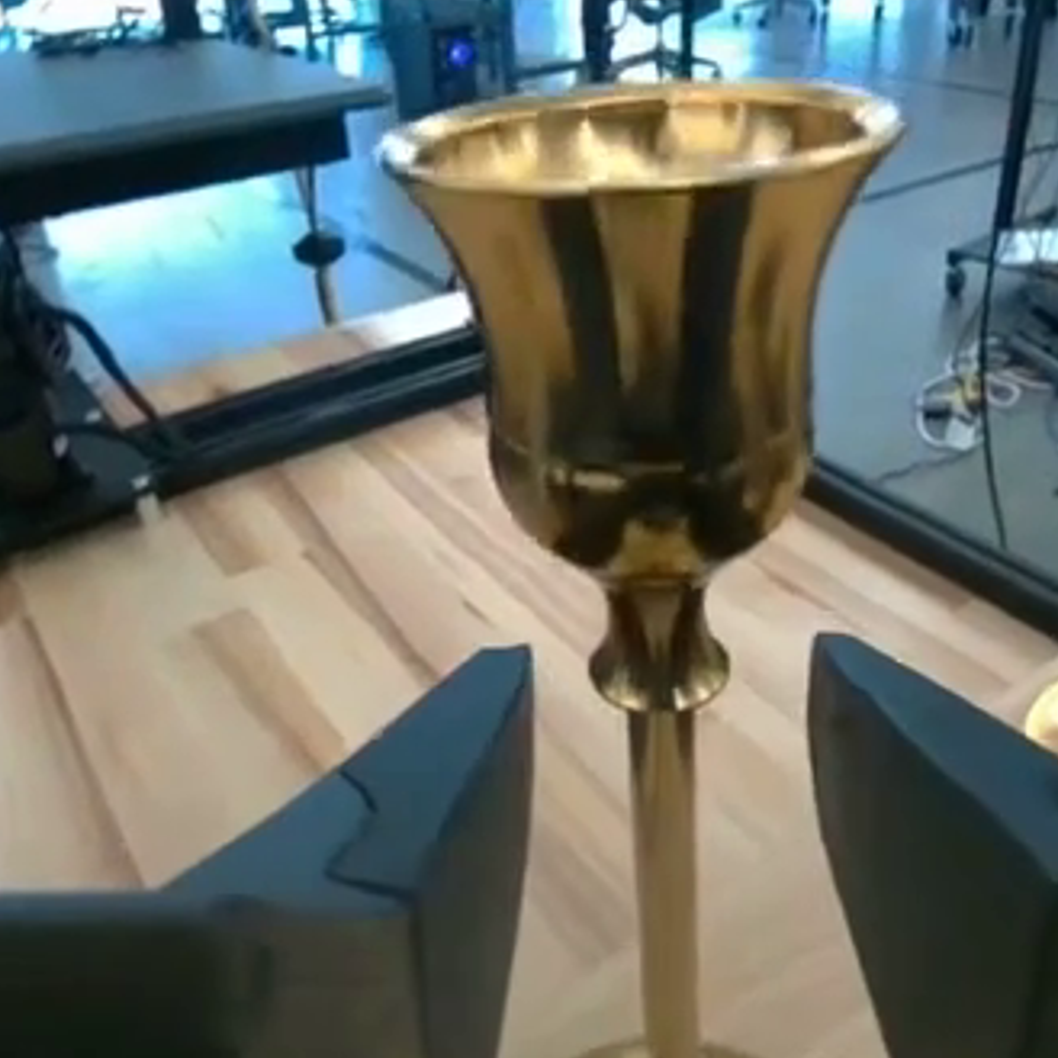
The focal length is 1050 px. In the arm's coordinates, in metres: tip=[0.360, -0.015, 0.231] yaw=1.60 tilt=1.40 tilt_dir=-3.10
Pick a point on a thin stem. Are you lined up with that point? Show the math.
Thin stem: at (654, 853)
Going straight down, the gripper lands at: (680, 678)
Error right in the image ≈ -0.003 m
Error up in the image ≈ -0.016 m
Image right, in the arm's axes = (cos(yaw), sin(yaw)) = (cos(1.60), sin(1.60)) = (-0.029, 1.000)
Image up, in the arm's axes = (-sin(yaw), cos(yaw)) = (-1.000, -0.029)
Move = error right · image right + error up · image up = -0.003 · (-0.029, 1.000) + (-0.016) · (-1.000, -0.029) = (0.016, -0.003) m
Goal = tip + move = (0.360, -0.015) + (0.016, -0.003) = (0.376, -0.018) m
Length of the move = √(0.016² + (-0.003)²) = 0.016 m
Lined up (within 0.02 m)? 0.016 < 0.02, so yes
